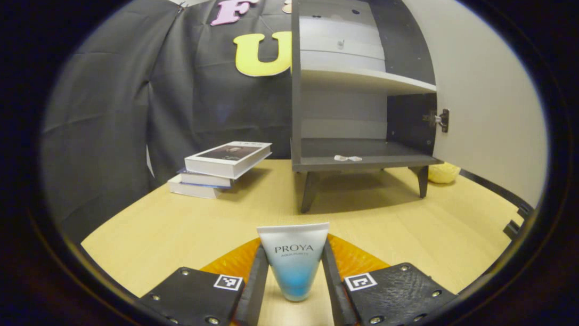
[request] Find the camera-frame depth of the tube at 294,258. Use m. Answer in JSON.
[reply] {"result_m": 0.109}
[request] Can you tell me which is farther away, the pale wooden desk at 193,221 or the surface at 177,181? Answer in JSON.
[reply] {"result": "surface at 177,181"}
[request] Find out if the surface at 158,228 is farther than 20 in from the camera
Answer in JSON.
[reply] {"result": false}
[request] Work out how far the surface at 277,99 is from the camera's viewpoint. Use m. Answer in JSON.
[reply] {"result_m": 0.691}
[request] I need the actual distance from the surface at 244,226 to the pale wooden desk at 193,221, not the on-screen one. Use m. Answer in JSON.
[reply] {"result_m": 0.121}
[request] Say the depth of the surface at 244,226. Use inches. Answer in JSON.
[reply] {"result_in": 12.2}
